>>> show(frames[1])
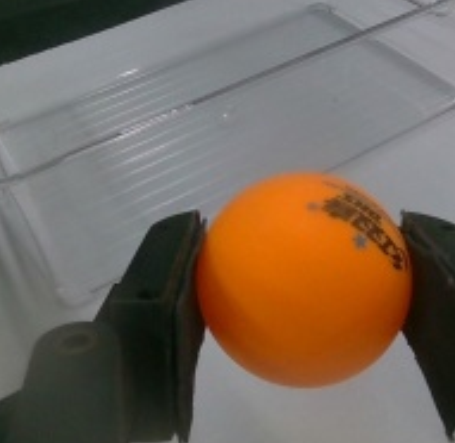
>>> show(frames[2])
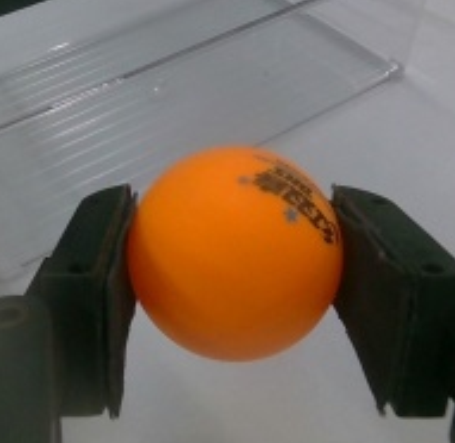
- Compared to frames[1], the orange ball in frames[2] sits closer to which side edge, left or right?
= left
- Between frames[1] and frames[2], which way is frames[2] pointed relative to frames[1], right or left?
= right
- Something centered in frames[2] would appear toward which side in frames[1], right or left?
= right
